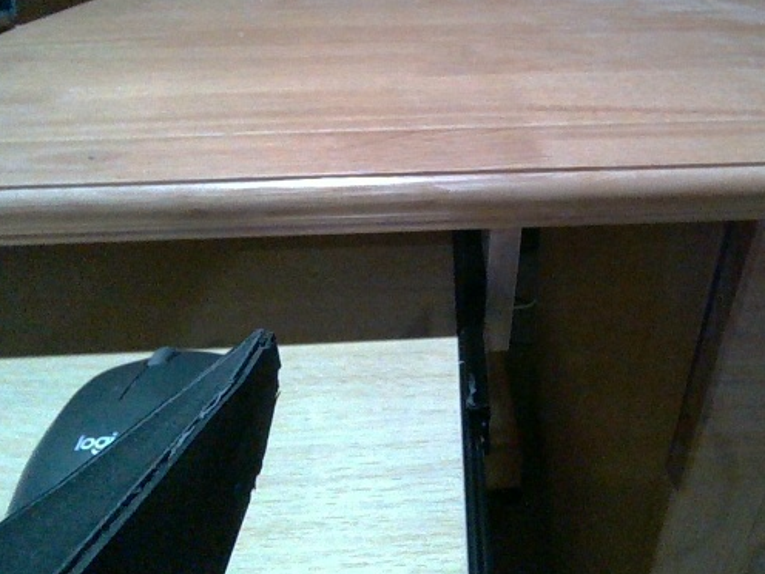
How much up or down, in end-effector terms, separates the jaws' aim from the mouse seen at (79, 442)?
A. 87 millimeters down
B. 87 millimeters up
A.

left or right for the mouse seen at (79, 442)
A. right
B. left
B.

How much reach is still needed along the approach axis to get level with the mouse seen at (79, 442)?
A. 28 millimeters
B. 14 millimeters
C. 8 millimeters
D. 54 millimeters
D.

